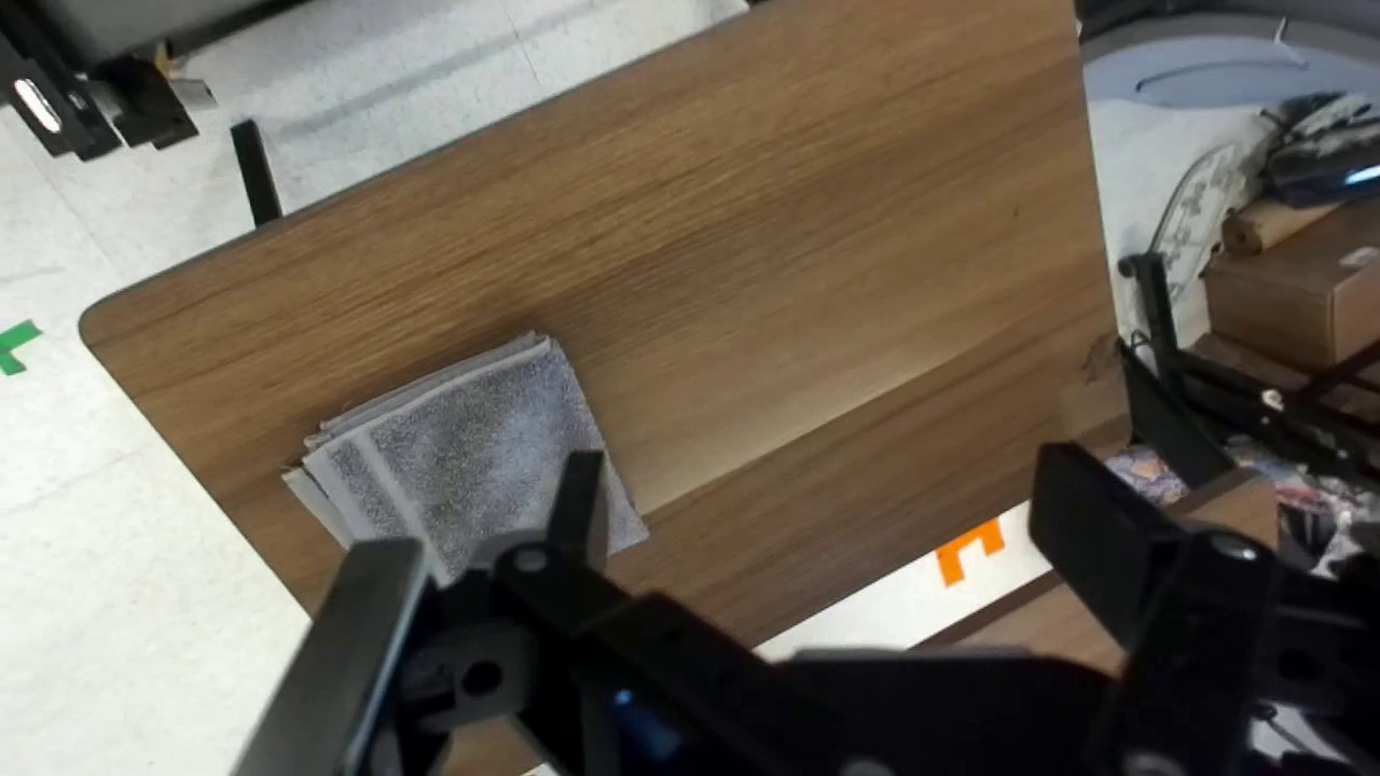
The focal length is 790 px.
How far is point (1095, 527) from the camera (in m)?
0.14
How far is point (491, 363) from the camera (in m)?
0.47
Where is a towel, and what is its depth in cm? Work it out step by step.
Location: (473, 448)
Edge pixels: (327, 529), (588, 409)
Size in the image = sqrt((588 - 327)^2 + (529 - 409)^2) = 287 px
True size: about 18.2 cm
Distance from the camera = focal length * true size / size in the image = 790 * 18.2 / 287 = 50.1 cm
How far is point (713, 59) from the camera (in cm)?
46.9
